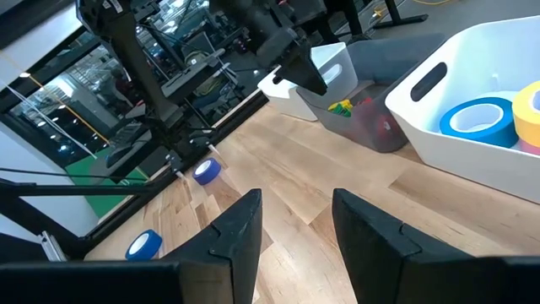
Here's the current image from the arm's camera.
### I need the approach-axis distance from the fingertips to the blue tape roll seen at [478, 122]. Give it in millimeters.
I'd say 160 mm.

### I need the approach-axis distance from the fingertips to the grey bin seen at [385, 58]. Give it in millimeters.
I'd say 350 mm.

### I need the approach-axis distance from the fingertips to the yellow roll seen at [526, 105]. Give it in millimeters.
I'd say 108 mm.

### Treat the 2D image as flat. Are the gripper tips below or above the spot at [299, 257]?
In the 2D image, the gripper tips are above the spot at [299, 257].

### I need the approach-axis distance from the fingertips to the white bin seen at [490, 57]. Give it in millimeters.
I'd say 202 mm.

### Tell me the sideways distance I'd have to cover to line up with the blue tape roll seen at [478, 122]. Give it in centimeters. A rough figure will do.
About 19 cm to the right.

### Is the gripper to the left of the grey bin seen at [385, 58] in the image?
Yes

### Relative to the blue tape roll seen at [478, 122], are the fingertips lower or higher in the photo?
In the photo, the fingertips appear lower than the blue tape roll seen at [478, 122].

